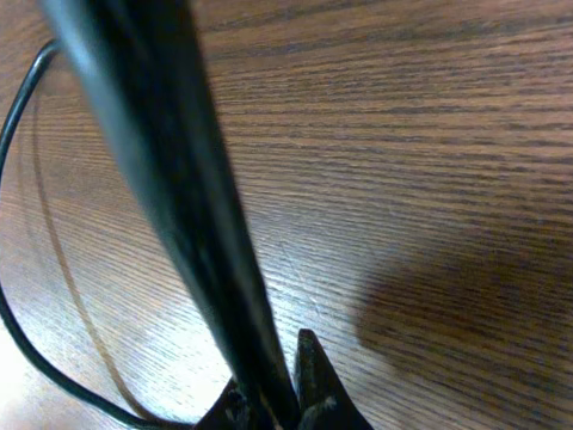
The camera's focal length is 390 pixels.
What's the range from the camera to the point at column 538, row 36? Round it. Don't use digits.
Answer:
seven centimetres
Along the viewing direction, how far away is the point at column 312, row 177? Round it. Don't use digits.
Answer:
eleven centimetres
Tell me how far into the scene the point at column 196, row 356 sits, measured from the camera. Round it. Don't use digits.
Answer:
fifteen centimetres
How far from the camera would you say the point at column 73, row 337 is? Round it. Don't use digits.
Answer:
twenty-one centimetres
